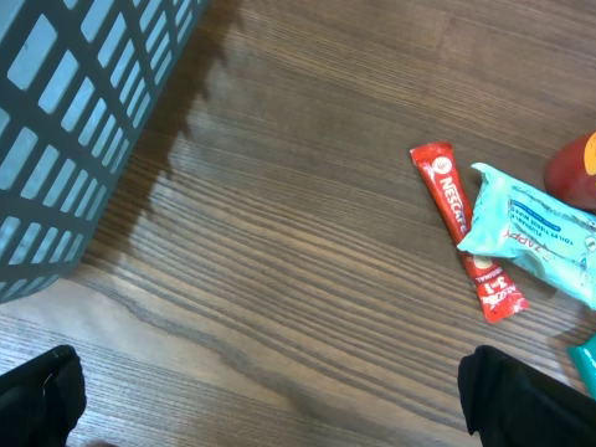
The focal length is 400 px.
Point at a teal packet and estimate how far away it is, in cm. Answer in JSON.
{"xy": [529, 229], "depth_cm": 30.3}
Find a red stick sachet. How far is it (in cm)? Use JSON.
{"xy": [502, 297], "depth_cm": 31.7}
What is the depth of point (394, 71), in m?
0.35
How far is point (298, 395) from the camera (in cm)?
30.8
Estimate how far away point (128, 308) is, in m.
0.31
